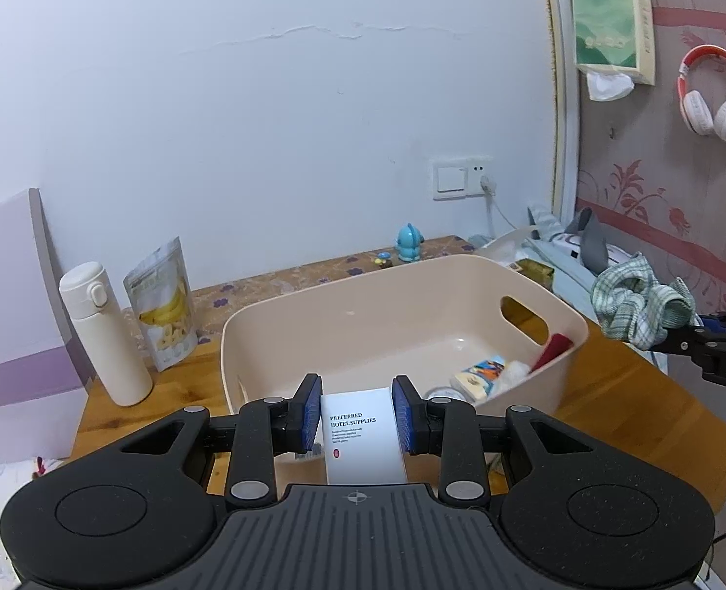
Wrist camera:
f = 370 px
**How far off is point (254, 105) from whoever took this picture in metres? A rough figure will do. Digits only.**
0.56

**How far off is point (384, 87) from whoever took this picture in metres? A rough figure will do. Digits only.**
0.63

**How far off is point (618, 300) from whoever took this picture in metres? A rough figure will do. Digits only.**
0.19

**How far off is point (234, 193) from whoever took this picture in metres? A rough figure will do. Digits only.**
0.62

